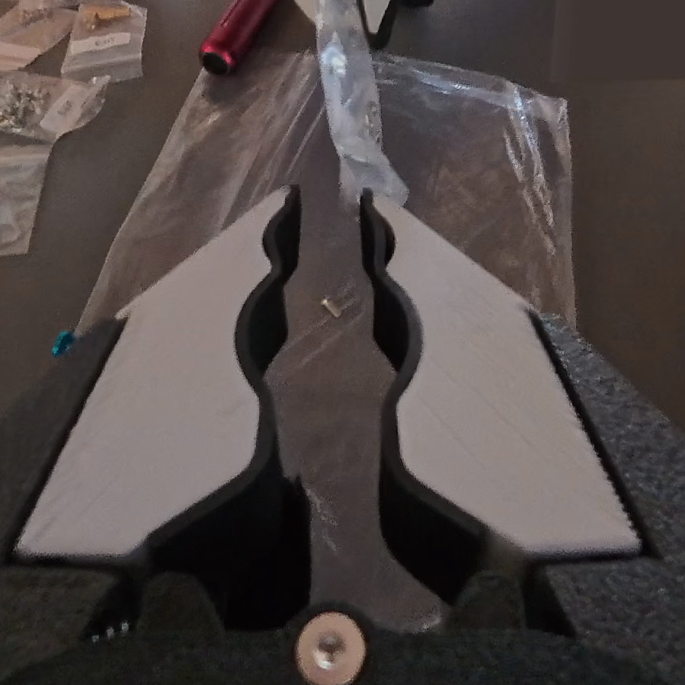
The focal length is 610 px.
camera to the red cylinder at (241, 20) distance pls
Tell me briefly.
Answer: The depth is 27 cm.
Please report the distance between the lens and the single small screw at (331, 305). Tell me briefly.
Answer: 22 cm.
Checking: how far is the point at (100, 367) from my camera right now? Tell me briefly.
Answer: It's 9 cm away.
quick check: the point at (45, 363) or the point at (479, 463) closer to cam? Tell me briefly.
Answer: That's the point at (479, 463).
Range to the point at (661, 119)? Tell me briefly.
Answer: Maybe 26 cm.
Let me know whether the point at (47, 465) is farther from the camera than 4 cm. (yes/no)
Answer: yes
Could you tell me how far apart the red cylinder at (241, 20) and the single small screw at (331, 305) really are? Tell me briefly.
Answer: Close to 16 cm.
